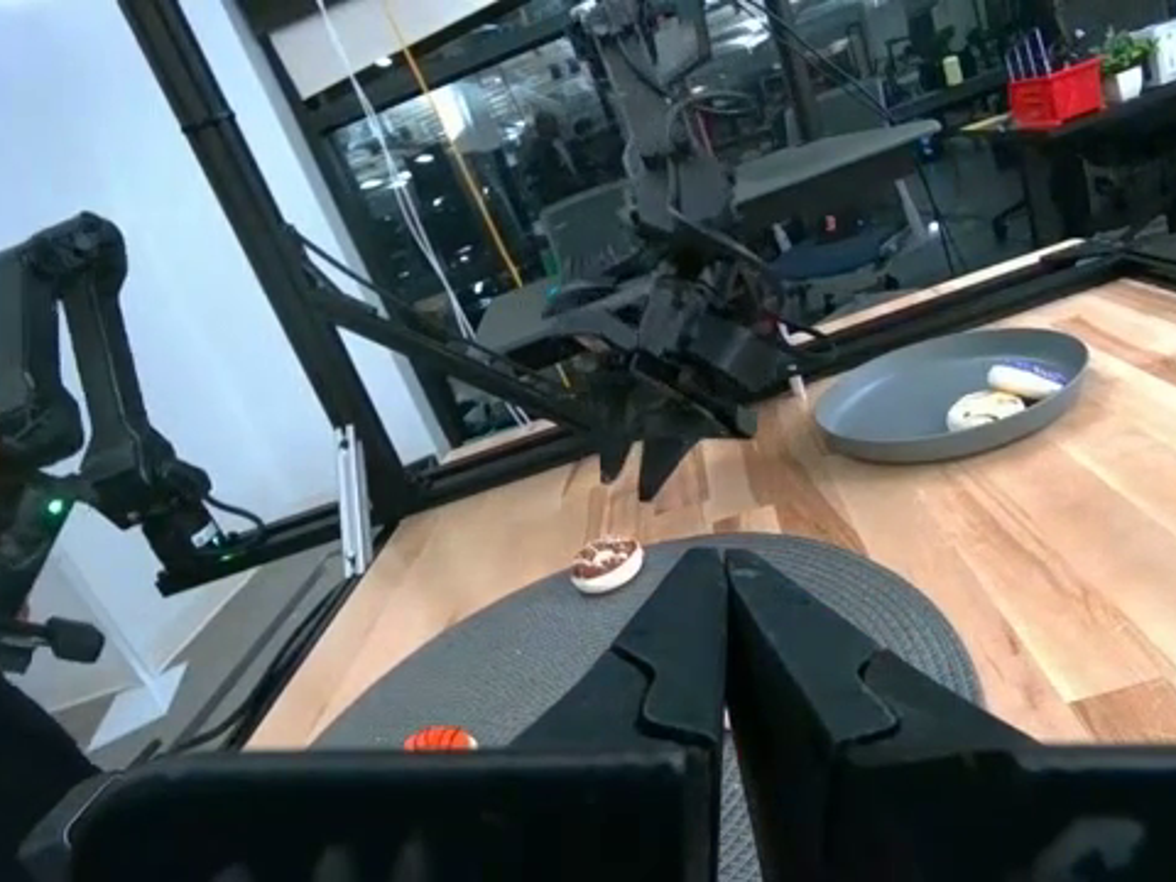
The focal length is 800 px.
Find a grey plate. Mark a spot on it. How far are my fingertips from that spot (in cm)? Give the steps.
Where the fingertips would meet: at (729, 582), depth ~ 10.9 cm
Grey plate: at (880, 412), depth ~ 60.8 cm
Forward = object depth - fingertip depth = 60.8 - 10.9 = 49.9 cm
Right of the fingertips ~ 16.4 cm
Down from the fingertips ~ -4.4 cm
Total distance = sqrt(forward**2 + right**2 + down**2) = sqrt(49.9**2 + 16.4**2 + (-4.4)**2) = 52.7 cm
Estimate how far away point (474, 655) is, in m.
0.492
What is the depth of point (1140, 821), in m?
0.036
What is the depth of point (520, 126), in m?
3.611
